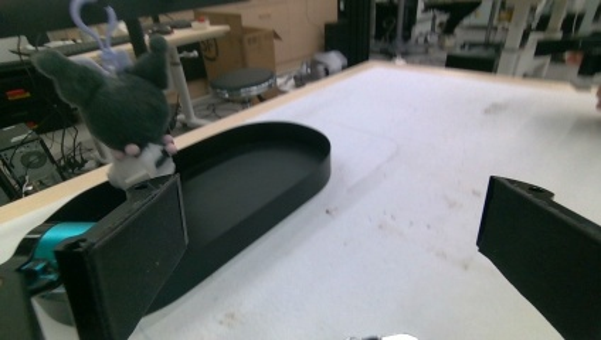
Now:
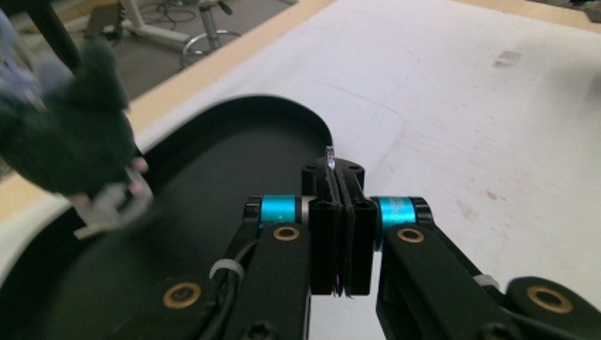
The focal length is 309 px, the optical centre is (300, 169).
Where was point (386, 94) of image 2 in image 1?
[384, 129]
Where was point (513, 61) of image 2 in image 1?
[501, 110]
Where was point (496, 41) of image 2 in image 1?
[486, 98]
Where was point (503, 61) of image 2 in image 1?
[492, 110]
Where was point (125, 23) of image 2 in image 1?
[179, 117]
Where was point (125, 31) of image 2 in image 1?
[178, 123]
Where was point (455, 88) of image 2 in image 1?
[447, 126]
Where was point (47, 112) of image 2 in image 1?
[119, 77]
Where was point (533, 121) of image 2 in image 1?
[518, 146]
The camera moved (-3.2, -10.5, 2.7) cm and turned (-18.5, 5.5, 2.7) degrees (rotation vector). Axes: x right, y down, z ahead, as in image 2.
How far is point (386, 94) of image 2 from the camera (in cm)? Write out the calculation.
In image 1: (384, 129)
Lens distortion: small
Corrected for the turn = (384, 129) rotated by (18.5, -5.5, -2.7) degrees = (355, 18)
Shift in y = 18 − 94 = -76 px
Pixels from centre = 18 − 169 = -151 px
Depth = (focal length × move down − pixels from centre × move ahead) ÷ shift = (309 × (-10.5) − (-151) × 2.7) ÷ (-76) = (-3244.5 − (-407.7)) ÷ (-76) = -2836.8 ÷ (-76) = 37.3 cm
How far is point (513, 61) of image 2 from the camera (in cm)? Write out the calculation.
In image 1: (501, 110)
Lens distortion: small
Corrected for the turn = (501, 110) rotated by (18.5, -5.5, -2.7) degrees = (477, -7)
Shift in y = -7 − 61 = -68 px
Pixels from centre = -7 − 169 = -176 px
Depth = (focal length × move down − pixels from centre × move ahead) ÷ shift = (309 × (-10.5) − (-176) × 2.7) ÷ (-68) = (-3244.5 − (-475.2)) ÷ (-68) = -2769.3 ÷ (-68) = 40.7 cm
